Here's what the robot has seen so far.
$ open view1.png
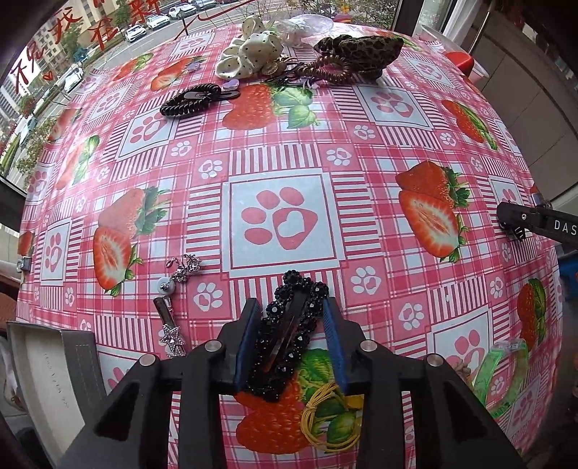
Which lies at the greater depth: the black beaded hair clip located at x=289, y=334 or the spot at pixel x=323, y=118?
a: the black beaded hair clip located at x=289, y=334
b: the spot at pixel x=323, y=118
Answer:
b
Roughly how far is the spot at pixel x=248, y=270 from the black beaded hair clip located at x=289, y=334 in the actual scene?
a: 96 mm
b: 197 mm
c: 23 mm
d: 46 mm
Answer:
d
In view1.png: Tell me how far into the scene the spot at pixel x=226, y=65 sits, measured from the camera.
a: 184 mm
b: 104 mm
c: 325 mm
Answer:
a
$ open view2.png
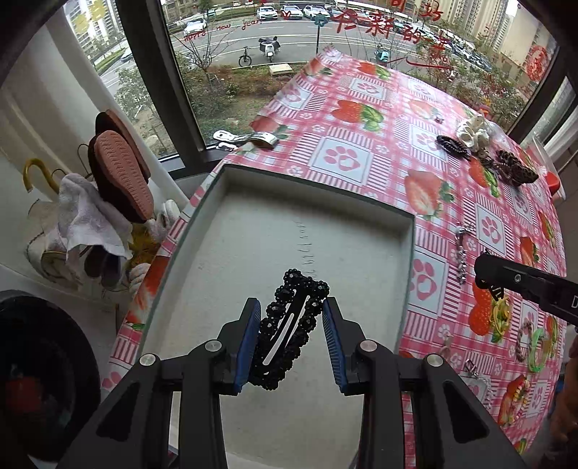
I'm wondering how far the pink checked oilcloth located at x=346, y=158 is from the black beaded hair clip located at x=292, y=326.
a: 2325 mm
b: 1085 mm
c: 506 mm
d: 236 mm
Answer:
d
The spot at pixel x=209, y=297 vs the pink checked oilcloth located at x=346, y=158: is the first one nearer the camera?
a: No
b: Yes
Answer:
b
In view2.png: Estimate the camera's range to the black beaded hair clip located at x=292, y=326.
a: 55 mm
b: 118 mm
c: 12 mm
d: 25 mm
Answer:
b
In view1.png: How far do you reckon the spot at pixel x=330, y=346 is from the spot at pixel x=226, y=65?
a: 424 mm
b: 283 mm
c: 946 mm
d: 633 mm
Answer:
b
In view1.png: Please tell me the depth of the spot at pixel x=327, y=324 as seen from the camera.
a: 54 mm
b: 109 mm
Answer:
b
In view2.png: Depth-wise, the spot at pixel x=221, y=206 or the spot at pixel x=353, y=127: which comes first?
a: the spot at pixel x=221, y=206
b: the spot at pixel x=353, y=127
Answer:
a
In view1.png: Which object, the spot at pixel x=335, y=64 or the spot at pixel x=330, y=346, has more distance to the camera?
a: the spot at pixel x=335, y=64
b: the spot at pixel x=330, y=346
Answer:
a
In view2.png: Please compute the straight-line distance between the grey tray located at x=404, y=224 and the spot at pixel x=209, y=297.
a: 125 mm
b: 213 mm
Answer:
b
